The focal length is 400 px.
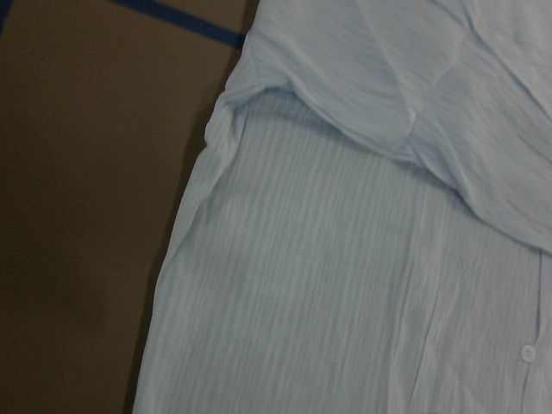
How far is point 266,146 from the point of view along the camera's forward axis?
231 millimetres

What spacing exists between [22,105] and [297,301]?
6.82 inches

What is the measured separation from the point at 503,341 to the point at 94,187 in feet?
0.927

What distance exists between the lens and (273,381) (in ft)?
0.728

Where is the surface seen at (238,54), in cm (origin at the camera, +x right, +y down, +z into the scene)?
(-2.2, -8.9, 23.2)

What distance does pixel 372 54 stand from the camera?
26.2 cm

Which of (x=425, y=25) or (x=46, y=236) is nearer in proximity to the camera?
(x=46, y=236)

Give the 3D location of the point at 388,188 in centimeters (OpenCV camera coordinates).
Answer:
(7.2, -1.3, 25.8)

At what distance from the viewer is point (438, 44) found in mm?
280

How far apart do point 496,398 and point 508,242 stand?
10.8 cm

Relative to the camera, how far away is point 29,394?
18.4cm

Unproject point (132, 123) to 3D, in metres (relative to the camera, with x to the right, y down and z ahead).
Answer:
(-0.075, -0.045, 0.209)

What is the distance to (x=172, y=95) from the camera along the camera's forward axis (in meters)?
0.217

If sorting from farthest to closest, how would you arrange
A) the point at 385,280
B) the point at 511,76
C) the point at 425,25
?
the point at 511,76, the point at 425,25, the point at 385,280

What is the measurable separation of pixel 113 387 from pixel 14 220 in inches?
3.67

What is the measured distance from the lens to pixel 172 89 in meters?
0.217

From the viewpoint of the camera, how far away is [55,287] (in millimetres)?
191

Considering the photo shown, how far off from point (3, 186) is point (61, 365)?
8.8 cm

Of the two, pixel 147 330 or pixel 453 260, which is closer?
pixel 147 330

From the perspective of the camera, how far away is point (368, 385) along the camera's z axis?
242mm

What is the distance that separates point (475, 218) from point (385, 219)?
0.075 m

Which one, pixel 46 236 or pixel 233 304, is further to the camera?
pixel 233 304

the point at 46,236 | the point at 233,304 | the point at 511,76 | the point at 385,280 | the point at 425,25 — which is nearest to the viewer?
the point at 46,236
